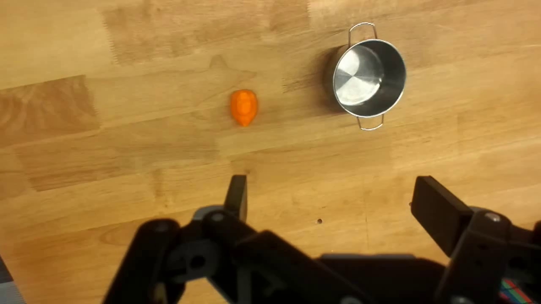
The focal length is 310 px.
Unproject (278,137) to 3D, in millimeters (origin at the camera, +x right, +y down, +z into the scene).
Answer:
(11, -24, 471)

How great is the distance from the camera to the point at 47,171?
1.531 feet

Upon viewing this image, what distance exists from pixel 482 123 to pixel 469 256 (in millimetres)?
489

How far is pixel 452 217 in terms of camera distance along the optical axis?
0.127 metres

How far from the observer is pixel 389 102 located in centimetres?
40.9

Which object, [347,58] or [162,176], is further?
[162,176]

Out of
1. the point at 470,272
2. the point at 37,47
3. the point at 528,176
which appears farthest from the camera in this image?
the point at 528,176

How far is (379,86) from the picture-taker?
0.447 m

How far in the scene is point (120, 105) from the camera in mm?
442

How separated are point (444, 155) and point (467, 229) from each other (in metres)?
0.451

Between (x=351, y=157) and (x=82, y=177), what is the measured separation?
41.7 centimetres

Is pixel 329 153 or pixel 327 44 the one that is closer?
pixel 327 44

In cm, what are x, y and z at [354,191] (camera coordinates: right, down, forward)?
(13.6, 6.2, 50.9)

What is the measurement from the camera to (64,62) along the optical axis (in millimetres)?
420

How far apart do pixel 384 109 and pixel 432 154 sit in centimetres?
15.4

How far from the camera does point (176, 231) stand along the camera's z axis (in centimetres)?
10.6

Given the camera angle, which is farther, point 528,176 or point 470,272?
point 528,176

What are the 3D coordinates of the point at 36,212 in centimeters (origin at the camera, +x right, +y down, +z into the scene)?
(-36.9, 9.3, 48.7)

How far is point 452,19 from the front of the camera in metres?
0.435

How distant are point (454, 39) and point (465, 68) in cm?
4.6

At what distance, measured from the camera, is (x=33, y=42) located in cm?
41.0

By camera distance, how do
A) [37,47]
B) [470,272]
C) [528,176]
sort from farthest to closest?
[528,176]
[37,47]
[470,272]

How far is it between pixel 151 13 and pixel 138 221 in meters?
0.315
